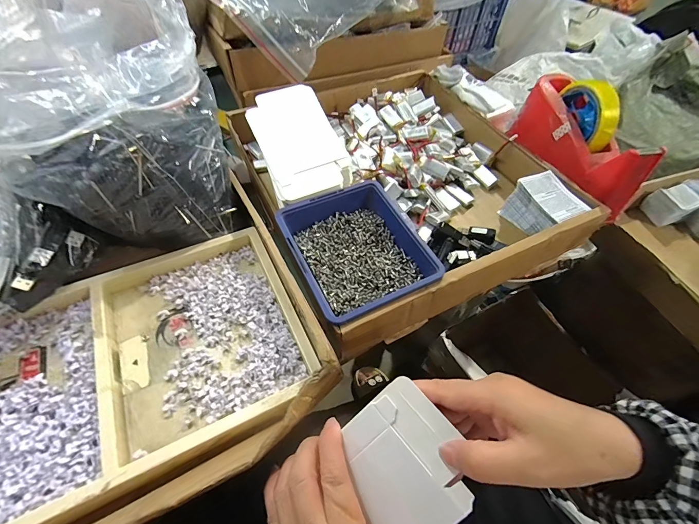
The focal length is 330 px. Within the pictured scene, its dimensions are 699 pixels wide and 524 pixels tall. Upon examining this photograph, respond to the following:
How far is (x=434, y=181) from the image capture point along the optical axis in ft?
1.469

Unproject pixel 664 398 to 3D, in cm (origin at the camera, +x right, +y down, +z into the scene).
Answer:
(65.2, 28.3, 68.8)

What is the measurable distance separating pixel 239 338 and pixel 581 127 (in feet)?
1.594

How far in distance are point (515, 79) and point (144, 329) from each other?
1.311 meters

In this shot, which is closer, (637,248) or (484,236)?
(484,236)

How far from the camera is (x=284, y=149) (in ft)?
1.260

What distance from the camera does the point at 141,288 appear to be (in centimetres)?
34.0

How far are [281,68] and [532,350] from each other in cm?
86.3

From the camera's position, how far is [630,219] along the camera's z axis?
64.9 cm

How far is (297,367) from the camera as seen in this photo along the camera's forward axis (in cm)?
29.9

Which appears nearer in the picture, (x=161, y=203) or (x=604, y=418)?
(x=604, y=418)

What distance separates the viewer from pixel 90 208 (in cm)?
29.9

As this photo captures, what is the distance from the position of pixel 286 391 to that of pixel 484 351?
0.925 metres

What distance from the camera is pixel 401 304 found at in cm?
30.1

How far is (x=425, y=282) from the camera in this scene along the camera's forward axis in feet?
1.013

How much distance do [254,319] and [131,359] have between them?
11.2 cm

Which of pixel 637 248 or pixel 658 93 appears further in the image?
pixel 658 93

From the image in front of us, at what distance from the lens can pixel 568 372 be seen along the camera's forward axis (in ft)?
2.592

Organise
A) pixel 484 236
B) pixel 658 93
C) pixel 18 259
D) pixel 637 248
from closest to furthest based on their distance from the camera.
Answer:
pixel 18 259 < pixel 484 236 < pixel 637 248 < pixel 658 93

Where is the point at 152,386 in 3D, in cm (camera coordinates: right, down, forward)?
(-17.0, 10.7, 28.8)

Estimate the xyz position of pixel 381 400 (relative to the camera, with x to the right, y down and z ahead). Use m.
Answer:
(0.022, 0.098, 0.236)

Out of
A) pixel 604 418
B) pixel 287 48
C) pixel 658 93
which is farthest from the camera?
pixel 658 93

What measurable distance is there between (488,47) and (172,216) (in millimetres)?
1796
